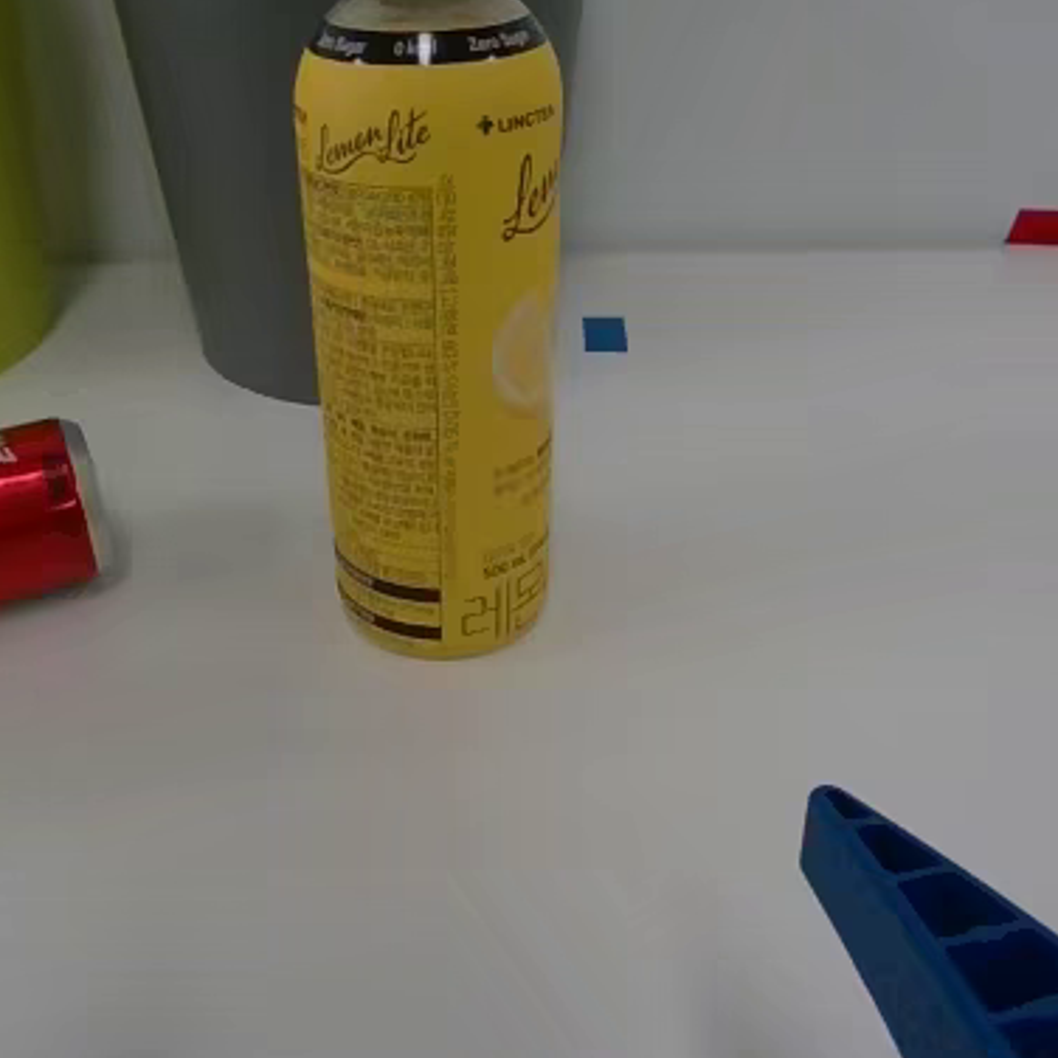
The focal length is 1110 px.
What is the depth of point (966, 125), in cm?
53.7
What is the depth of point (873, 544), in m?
0.36
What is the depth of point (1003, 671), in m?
0.31
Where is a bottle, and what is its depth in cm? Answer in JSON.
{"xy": [429, 130], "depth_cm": 23.4}
